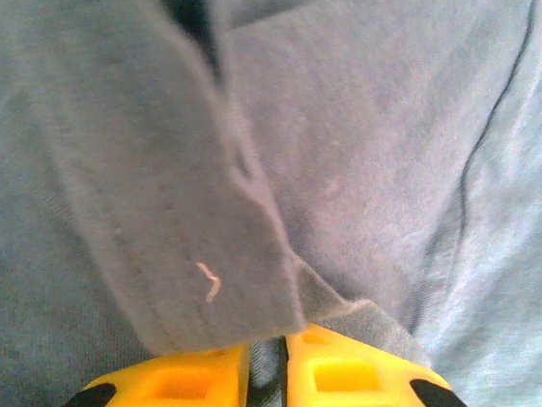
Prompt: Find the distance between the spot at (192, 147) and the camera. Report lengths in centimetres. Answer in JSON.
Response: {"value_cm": 7.2}

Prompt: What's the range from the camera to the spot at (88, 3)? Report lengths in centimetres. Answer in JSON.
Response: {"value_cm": 6.2}

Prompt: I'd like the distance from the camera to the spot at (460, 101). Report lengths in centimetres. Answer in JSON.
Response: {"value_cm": 10.4}

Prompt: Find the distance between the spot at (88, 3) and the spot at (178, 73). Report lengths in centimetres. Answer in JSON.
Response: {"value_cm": 1.8}

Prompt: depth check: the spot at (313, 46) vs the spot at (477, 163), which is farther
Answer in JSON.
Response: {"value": "spot at (477, 163)"}

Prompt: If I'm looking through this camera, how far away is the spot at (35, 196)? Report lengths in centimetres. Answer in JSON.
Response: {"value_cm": 6.6}

